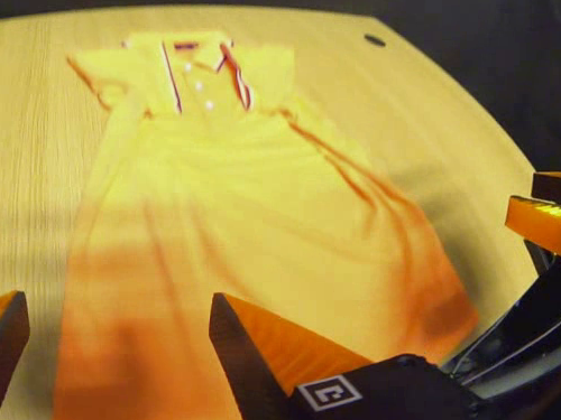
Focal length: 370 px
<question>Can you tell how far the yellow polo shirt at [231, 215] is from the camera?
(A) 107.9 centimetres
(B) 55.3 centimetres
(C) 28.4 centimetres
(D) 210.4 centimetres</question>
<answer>C</answer>
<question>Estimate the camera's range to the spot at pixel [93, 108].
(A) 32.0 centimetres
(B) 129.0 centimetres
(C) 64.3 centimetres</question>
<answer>A</answer>
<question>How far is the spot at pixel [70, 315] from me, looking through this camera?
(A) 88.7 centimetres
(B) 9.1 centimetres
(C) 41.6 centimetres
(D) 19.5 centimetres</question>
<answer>D</answer>
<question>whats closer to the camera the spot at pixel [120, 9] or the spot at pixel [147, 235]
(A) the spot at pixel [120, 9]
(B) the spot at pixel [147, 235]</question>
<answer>B</answer>
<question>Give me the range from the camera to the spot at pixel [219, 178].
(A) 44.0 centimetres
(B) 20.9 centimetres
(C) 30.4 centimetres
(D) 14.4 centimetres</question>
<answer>C</answer>
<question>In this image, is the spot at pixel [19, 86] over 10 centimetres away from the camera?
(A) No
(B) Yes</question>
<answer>B</answer>
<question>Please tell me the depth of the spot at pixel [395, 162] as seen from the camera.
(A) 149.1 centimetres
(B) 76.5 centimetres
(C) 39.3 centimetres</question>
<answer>C</answer>
